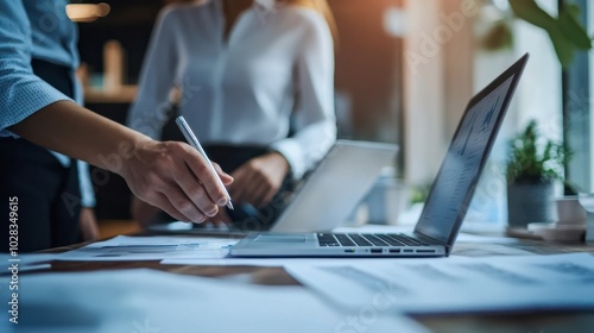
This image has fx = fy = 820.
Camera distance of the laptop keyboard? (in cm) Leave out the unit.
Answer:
99.9
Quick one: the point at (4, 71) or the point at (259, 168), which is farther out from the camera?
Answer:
point at (259, 168)
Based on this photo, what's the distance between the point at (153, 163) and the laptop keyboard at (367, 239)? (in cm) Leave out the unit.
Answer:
27.6
